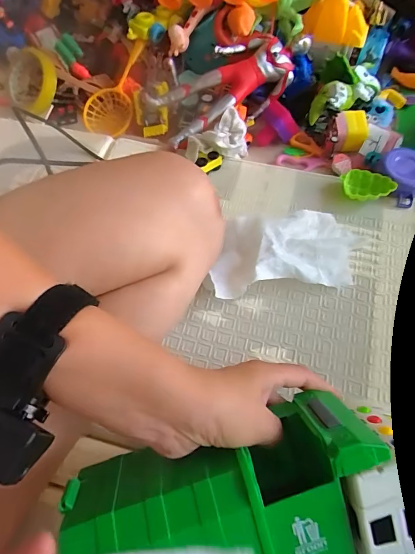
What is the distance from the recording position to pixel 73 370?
7.76 inches

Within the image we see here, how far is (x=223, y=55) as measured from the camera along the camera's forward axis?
50.1cm

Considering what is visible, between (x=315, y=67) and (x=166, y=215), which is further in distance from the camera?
(x=315, y=67)

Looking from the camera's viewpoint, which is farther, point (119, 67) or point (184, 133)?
point (119, 67)

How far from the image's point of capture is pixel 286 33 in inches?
21.78

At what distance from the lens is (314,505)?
212 mm

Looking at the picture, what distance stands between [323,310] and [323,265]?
49 millimetres

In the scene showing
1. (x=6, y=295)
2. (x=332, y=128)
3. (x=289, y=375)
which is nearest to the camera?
(x=6, y=295)

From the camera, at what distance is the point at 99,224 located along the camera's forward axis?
11.10 inches

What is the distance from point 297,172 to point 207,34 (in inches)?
9.67

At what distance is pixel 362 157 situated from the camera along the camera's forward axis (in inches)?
19.57

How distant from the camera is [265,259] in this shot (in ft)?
1.236

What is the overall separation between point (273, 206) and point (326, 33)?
310 millimetres

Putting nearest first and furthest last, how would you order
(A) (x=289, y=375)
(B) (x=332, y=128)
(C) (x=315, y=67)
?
(A) (x=289, y=375) → (B) (x=332, y=128) → (C) (x=315, y=67)

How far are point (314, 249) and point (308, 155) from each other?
180 millimetres

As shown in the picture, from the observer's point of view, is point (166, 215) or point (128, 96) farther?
point (128, 96)

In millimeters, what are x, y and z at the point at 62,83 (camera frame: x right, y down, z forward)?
(-224, -299, 565)

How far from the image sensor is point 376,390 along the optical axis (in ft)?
1.155

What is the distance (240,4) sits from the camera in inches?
19.32

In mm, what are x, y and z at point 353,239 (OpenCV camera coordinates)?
(173, -44, 424)

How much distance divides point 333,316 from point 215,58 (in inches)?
15.17

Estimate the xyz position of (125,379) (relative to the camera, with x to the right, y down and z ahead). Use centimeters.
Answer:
(-4.4, 5.6, 20.1)

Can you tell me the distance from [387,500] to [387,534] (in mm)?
23
